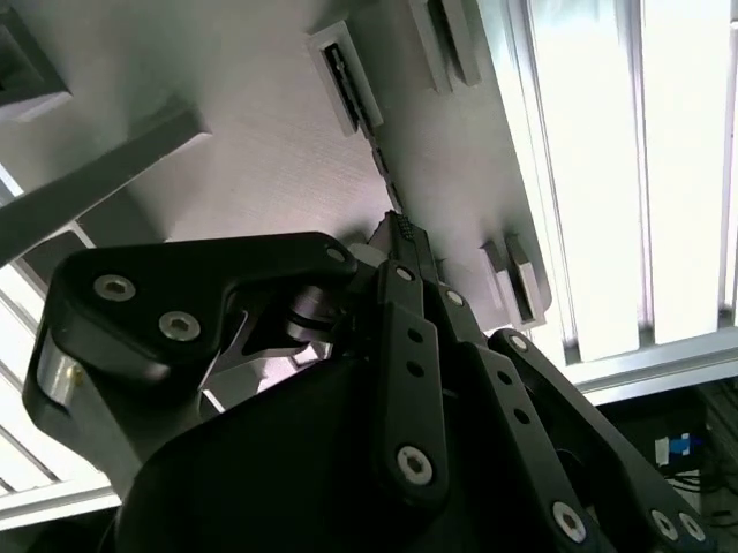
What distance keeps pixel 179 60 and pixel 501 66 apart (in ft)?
0.409

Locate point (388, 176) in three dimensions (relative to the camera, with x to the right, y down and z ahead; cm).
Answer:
(0.8, -3.8, 18.2)

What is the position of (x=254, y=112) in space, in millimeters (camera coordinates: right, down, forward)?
(-46, -65, 184)

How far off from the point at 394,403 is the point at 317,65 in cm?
12.2

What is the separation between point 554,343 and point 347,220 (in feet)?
0.438

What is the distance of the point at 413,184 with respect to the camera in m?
0.198

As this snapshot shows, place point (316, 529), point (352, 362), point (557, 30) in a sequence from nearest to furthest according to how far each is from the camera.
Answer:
1. point (316, 529)
2. point (352, 362)
3. point (557, 30)

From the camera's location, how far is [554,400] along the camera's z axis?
11.0 cm

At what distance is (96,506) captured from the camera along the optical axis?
333 mm

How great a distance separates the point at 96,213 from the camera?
178 millimetres

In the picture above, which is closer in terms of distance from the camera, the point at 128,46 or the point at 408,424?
the point at 408,424

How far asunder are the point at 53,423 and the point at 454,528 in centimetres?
7.4

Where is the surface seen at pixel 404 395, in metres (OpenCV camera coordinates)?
(0.006, 0.021, 0.078)

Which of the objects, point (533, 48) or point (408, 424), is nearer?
point (408, 424)

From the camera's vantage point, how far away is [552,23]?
0.557ft

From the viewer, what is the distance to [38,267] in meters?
0.183

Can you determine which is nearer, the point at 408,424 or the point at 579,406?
the point at 408,424

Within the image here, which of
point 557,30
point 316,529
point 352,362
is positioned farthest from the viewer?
point 557,30

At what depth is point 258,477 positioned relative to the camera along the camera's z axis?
0.200ft

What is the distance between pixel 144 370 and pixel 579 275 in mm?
209

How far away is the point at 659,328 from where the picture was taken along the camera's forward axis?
0.789 feet

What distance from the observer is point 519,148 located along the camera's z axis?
0.633 feet

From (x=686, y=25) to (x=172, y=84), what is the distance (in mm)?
198
